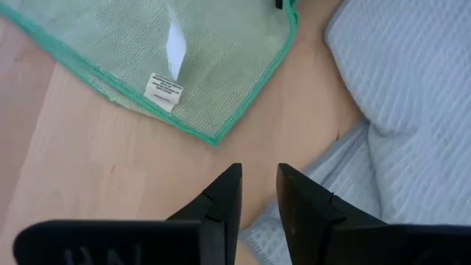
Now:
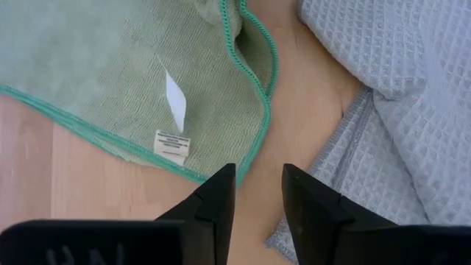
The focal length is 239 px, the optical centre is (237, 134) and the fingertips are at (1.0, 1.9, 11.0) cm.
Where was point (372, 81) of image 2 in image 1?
[372, 115]
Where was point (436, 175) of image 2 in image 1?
[404, 211]
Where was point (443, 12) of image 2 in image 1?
[443, 75]
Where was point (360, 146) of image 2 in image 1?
[346, 170]
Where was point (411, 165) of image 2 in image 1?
[385, 197]
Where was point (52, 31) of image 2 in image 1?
out of view
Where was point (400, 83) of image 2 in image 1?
[396, 124]
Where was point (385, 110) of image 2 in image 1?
[377, 143]
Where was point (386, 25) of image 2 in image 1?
[397, 71]
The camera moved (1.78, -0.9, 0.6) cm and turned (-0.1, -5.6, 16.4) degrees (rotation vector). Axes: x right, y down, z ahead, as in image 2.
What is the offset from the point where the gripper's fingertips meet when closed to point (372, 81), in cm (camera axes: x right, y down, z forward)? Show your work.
Same point in image 1: (372, 115)
Lens distortion: small
Corrected for the turn = (372, 115) rotated by (0.1, 5.6, -16.4) degrees = (393, 70)
Shift in x = 393 - 372 = 21 px
Pixels from centre = 393 - 237 = 156 px
Depth = (focal length * move right - pixels from centre * move ahead) / shift = (239 * 1.78 - 156 * 0.6) / 21 = (425.42 - 93.6) / 21 = 331.82 / 21 = 15.8 cm
Right of the camera = (x - centre x) * depth / focal length = (372 - 237) * 15.8 / 239 = 8.9 cm
Down from the camera = (y - centre y) * depth / focal length = (81 - 134) * 15.8 / 239 = -3.5 cm
Offset = (right, down, depth) - fingertips = (8.9, -3.5, 15.8) - (1.0, 1.9, 11.0) = (7.9, -5.4, 4.8) cm
Between the fingers? no
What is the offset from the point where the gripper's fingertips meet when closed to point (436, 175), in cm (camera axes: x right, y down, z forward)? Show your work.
Same point in image 1: (404, 211)
Lens distortion: small
Corrected for the turn = (404, 211) rotated by (0.1, 5.6, -16.4) degrees = (458, 159)
Shift in x = 458 - 436 = 22 px
Pixels from centre = 458 - 237 = 221 px
Depth = (focal length * move right - pixels from centre * move ahead) / shift = (239 * 1.78 - 221 * 0.6) / 22 = (425.42 - 132.6) / 22 = 292.82 / 22 = 13.3 cm
Right of the camera = (x - centre x) * depth / focal length = (436 - 237) * 13.3 / 239 = 11.1 cm
Down from the camera = (y - centre y) * depth / focal length = (175 - 134) * 13.3 / 239 = 2.3 cm
Offset = (right, down, depth) - fingertips = (11.1, 2.3, 13.3) - (1.0, 1.9, 11.0) = (10.1, 0.4, 2.3) cm
Between the fingers? no
